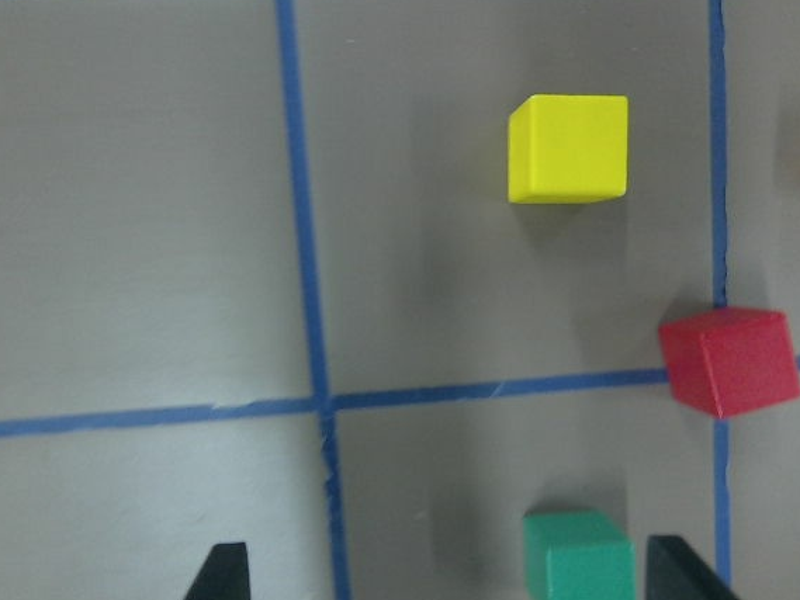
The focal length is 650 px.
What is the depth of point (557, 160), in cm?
32.6
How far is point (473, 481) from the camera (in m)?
0.391
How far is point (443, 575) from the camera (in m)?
0.396
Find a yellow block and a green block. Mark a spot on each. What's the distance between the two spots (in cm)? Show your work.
Yellow block: at (567, 138), depth ≈ 32.5 cm
Green block: at (579, 557), depth ≈ 35.0 cm
Gap in the image plane ≈ 21.8 cm
Depth gap = 35.0 − 32.5 = 2.5 cm
Straight-line distance = √(gap in the image plane² + depth gap²) = √(21.8² + 2.5²) = 21.9 cm
